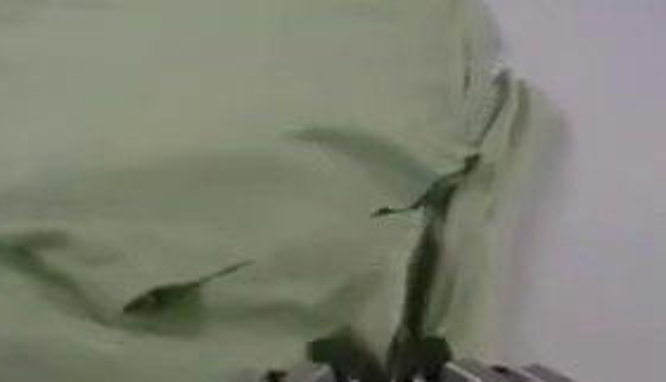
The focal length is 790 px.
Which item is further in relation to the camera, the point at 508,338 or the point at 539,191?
the point at 539,191

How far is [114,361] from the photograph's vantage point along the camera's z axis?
0.266 m

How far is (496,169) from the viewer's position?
0.338m

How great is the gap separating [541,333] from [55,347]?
0.561 ft

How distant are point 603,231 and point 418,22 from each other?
0.572 feet

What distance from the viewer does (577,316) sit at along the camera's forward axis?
0.289 m

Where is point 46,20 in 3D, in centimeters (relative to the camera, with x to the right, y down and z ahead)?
(-16.5, -9.9, 45.8)

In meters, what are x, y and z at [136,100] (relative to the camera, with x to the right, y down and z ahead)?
(-0.096, -0.044, 0.390)

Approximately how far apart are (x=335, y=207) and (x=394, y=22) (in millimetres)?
160

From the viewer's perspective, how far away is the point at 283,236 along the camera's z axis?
0.313 metres

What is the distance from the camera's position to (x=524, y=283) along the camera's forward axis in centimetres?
30.2

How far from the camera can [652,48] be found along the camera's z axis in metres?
0.424

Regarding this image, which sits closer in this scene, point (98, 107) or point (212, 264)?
point (212, 264)

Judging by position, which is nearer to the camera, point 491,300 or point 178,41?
point 491,300

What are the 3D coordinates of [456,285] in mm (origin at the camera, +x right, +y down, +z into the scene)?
(46, 35, 291)

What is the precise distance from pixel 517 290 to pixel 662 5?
0.254 m

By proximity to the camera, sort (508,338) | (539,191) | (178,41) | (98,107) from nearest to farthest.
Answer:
(508,338), (539,191), (98,107), (178,41)

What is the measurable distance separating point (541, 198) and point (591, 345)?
0.078 meters

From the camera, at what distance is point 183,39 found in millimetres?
438

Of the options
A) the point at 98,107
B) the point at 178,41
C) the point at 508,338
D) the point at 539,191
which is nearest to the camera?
the point at 508,338

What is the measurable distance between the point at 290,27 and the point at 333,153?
0.128m

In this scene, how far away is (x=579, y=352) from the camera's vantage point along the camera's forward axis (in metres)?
0.277

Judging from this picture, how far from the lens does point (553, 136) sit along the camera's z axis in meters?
0.368
